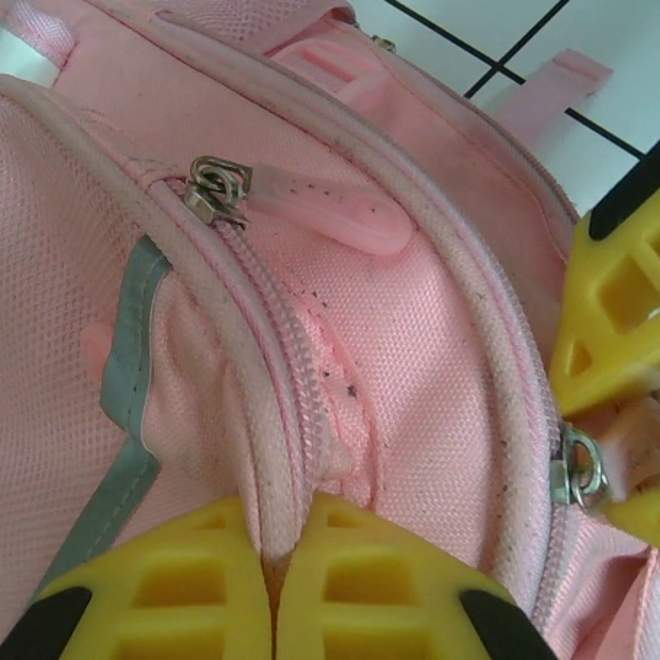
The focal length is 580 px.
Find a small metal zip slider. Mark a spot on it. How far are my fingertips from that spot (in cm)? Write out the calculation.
Where the fingertips would meet: at (277, 524), depth ≈ 9.4 cm
Small metal zip slider: at (579, 482), depth ≈ 10.1 cm
Ahead = object depth - fingertip depth = 10.1 - 9.4 = 0.7 cm
Right of the fingertips ≈ 5.4 cm
Down from the fingertips ≈ -0.4 cm
Total distance = √(ahead² + right² + down²) = √(0.7² + 5.4² + (-0.4)²) = 5.5 cm
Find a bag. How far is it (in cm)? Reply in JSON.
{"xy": [153, 202], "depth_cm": 9.4}
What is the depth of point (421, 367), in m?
0.10
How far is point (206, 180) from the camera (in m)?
0.10
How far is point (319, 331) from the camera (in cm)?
10.0
